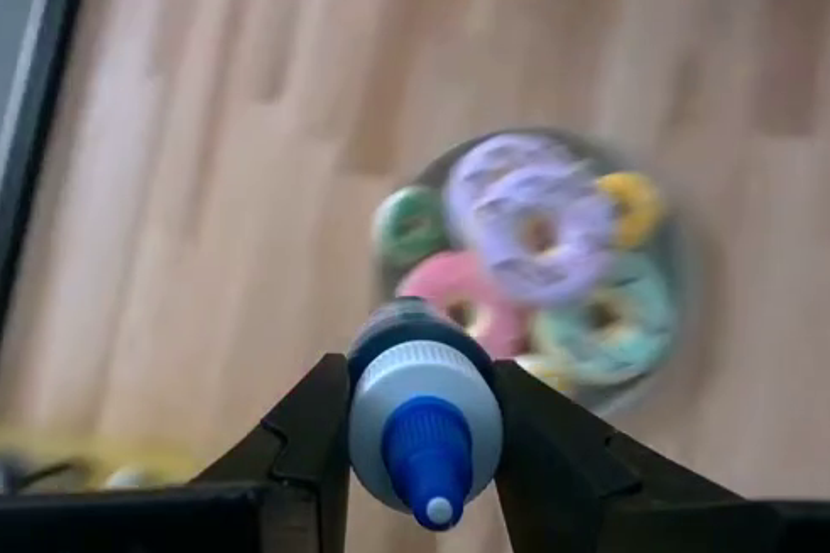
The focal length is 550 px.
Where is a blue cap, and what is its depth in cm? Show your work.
Pixel: (425, 438)
Opposite edges: (426, 396), (426, 526)
Apparent span = 526 - 396 = 130 px
Real span ≈ 1.9 cm
Distance from the camera = focal length * real span / apparent span = 550 * 1.9 / 130 = 8.0 cm
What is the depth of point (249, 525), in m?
0.035
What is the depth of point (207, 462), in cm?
39.2
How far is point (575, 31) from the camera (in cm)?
37.7
